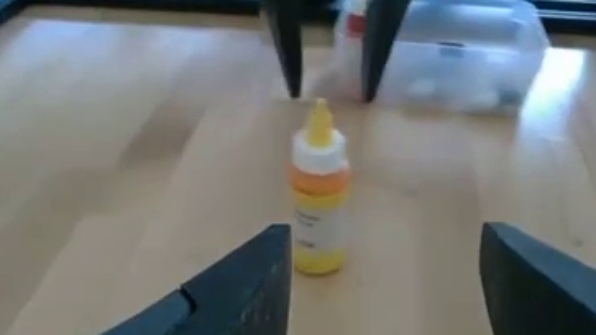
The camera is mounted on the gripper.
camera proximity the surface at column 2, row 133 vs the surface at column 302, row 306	the surface at column 302, row 306
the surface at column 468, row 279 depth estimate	340 millimetres
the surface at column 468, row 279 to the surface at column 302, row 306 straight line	109 millimetres
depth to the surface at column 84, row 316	322 millimetres
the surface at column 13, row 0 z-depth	668 millimetres
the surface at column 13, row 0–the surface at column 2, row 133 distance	282 millimetres
